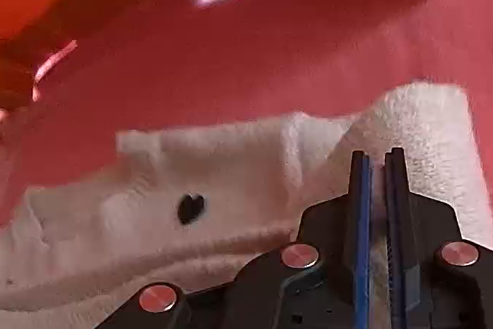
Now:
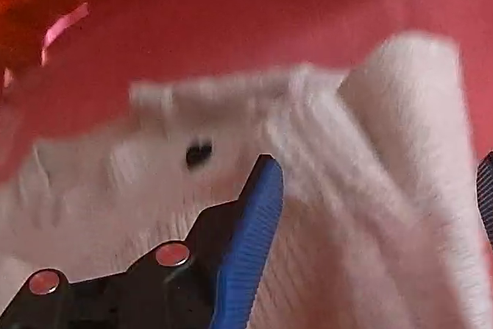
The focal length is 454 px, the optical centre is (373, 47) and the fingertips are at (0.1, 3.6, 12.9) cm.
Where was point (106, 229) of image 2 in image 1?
[101, 282]
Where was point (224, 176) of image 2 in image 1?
[217, 237]
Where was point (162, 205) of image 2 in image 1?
[154, 265]
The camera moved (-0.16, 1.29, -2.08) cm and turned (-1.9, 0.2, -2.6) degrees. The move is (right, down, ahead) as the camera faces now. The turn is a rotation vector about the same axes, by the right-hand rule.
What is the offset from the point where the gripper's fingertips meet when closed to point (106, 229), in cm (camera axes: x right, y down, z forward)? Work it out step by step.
Match in image 1: (101, 282)
Lens distortion: too large to triangulate
Estimated depth ≈ 21.1 cm
Right of the camera ≈ -15.3 cm
Down from the camera ≈ 10.4 cm
From the fingertips = (right, down, depth) - fingertips = (-15.3, 10.4, 21.1) - (0.1, 3.6, 12.9) = (-15.4, 6.8, 8.2) cm
Between the fingers? no
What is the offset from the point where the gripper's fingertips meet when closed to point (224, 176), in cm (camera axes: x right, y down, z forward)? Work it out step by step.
Match in image 1: (217, 237)
Lens distortion: too large to triangulate
Estimated depth ≈ 19.8 cm
Right of the camera ≈ -7.0 cm
Down from the camera ≈ 6.0 cm
From the fingertips = (right, down, depth) - fingertips = (-7.0, 6.0, 19.8) - (0.1, 3.6, 12.9) = (-7.1, 2.4, 6.9) cm
Between the fingers? no
